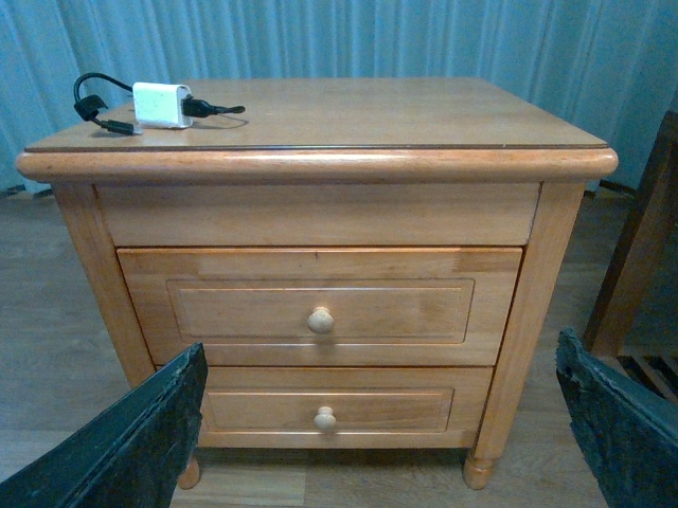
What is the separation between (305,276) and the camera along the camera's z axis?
0.398m

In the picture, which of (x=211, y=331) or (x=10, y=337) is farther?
(x=10, y=337)

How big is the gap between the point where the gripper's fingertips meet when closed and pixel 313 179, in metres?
0.260

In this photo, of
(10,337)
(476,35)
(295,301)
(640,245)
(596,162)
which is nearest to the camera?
(596,162)

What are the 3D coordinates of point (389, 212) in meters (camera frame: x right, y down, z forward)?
(0.043, -0.041, 0.364)

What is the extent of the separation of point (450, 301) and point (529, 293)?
0.078 meters

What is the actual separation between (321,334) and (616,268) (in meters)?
0.514

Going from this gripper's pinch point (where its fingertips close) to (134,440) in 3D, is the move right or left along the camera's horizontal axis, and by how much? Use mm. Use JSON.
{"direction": "left", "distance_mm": 42}

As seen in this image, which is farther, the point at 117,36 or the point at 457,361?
the point at 117,36

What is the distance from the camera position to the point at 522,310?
42.1cm

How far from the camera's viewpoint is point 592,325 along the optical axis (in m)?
0.730

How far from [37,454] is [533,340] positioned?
0.726 meters

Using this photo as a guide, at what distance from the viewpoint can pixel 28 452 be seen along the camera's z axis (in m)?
0.642

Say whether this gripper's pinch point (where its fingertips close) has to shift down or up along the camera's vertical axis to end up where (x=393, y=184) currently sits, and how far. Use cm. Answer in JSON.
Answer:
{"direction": "up", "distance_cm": 8.4}

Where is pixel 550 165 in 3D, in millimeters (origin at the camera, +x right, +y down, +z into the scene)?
(168, -75, 335)

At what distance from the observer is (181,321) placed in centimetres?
43.0

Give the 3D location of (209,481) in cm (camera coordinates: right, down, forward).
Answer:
(-18.6, 31.6, 59.5)

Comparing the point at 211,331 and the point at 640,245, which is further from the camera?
the point at 640,245

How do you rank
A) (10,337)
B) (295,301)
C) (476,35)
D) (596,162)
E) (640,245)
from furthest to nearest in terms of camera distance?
(476,35) → (10,337) → (640,245) → (295,301) → (596,162)

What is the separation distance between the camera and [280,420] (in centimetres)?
50.9

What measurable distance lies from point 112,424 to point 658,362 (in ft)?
3.000

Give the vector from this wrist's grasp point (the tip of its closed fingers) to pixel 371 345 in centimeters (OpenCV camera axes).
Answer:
(2.5, 6.8, 34.0)

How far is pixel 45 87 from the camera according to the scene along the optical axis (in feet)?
3.945

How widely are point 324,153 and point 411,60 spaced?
93.2 centimetres

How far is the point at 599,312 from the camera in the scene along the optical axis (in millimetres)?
711

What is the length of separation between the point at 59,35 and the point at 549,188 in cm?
132.6

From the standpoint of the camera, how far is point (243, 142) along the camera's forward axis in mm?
349
